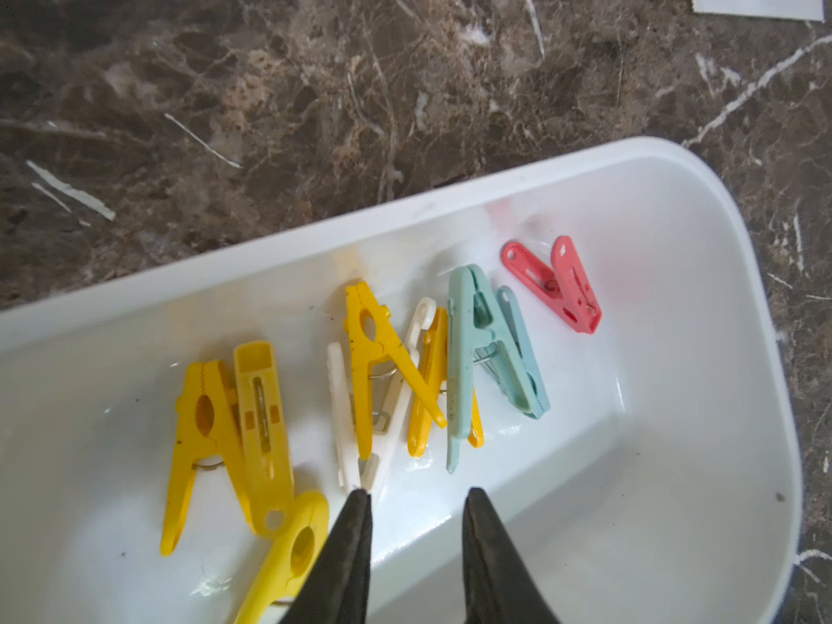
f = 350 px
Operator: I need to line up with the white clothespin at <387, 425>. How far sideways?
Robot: That's 1 cm left.
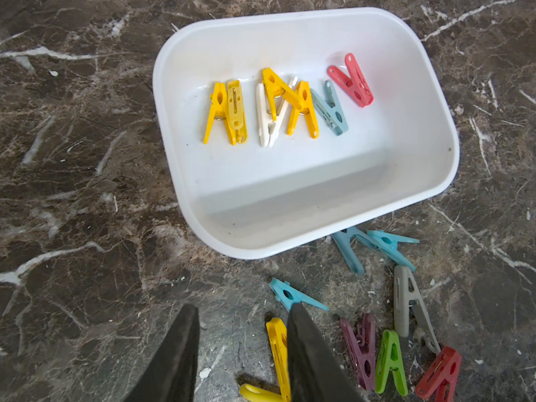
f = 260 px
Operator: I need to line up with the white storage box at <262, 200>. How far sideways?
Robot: That's 2 cm right.
